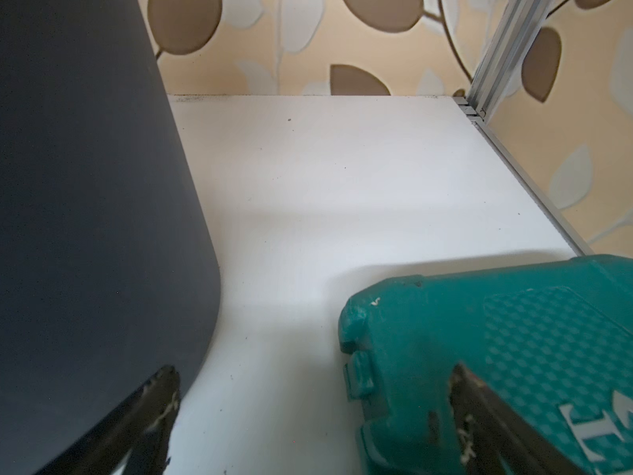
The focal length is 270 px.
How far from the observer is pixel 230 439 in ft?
0.47

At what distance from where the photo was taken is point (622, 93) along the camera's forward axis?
0.26 m

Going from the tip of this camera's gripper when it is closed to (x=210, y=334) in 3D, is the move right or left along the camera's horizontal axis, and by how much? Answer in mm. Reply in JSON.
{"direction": "left", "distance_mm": 68}

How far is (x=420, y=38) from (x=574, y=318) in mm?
372

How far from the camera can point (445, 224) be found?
0.24 m

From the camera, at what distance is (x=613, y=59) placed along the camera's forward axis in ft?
0.88

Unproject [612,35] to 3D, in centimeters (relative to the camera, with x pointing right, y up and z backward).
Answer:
(30.2, 19.3, -26.9)

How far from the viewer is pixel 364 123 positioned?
0.34 meters

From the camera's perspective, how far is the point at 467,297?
0.14 m

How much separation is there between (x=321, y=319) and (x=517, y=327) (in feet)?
0.35

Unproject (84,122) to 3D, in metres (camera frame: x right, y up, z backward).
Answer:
(-0.066, 0.031, -0.075)

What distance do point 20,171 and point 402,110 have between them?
0.39 meters

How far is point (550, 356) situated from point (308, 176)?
219 millimetres

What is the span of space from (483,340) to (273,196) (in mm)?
193

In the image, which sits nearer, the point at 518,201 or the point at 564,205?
the point at 518,201

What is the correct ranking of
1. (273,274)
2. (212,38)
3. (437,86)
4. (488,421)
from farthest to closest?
1. (437,86)
2. (212,38)
3. (273,274)
4. (488,421)

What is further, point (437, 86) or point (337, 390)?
point (437, 86)

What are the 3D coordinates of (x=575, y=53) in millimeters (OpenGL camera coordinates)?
(300, 199, -305)

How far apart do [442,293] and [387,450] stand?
0.07m

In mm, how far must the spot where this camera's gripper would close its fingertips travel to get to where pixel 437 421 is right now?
50

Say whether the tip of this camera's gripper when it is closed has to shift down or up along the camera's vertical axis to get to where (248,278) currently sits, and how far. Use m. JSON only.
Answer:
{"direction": "up", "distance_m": 0.021}

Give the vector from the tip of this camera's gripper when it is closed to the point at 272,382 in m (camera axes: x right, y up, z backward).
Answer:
(-0.026, -0.031, -0.063)

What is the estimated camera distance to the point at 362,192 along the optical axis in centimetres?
26.2

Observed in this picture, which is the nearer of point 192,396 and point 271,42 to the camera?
point 192,396

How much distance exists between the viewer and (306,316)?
0.602 feet

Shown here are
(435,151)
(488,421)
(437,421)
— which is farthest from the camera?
(435,151)

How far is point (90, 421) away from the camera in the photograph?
0.341 feet
